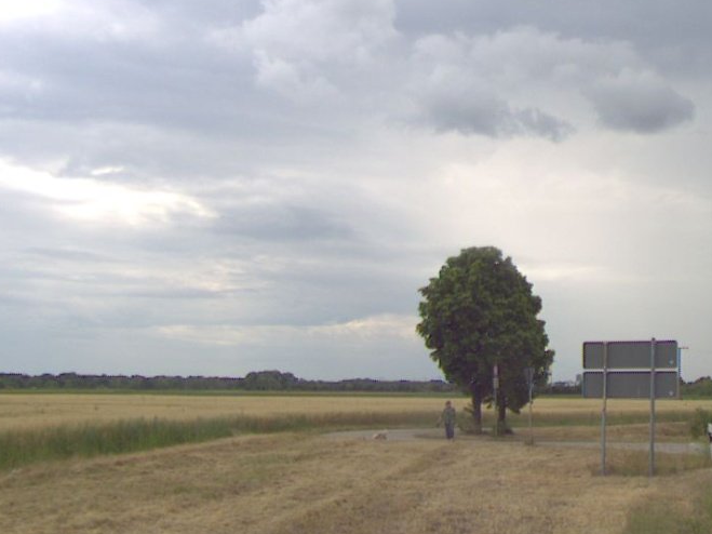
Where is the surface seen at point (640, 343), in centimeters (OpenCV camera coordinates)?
(632, 160, 2346)

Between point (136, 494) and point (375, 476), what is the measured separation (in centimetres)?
574

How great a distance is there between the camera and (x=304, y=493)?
705 inches

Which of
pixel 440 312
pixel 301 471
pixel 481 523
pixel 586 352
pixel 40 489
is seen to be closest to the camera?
pixel 481 523

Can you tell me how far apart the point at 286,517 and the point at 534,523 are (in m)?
3.15

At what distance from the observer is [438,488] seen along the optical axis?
19.3 m

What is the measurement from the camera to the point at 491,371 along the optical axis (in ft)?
157

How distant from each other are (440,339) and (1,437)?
26048mm

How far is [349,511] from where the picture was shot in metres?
14.2

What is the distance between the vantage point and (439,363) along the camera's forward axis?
48635 millimetres

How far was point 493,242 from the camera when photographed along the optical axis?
159 ft

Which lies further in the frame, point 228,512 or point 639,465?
point 639,465

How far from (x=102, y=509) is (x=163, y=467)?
910 cm

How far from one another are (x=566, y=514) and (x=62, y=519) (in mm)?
6699

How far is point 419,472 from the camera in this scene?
71.3 feet

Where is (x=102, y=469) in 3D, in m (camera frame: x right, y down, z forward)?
(-5.26, 4.07, 22.41)

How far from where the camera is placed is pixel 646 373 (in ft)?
76.6

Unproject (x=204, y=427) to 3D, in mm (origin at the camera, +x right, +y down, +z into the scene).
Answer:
(-5461, 5599, 38934)

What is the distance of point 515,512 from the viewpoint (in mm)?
14320

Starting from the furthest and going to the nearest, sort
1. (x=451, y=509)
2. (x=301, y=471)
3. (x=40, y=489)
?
(x=301, y=471)
(x=40, y=489)
(x=451, y=509)

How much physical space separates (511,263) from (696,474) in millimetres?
29157

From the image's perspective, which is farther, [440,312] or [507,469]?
[440,312]

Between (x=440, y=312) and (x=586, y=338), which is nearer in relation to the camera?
(x=586, y=338)
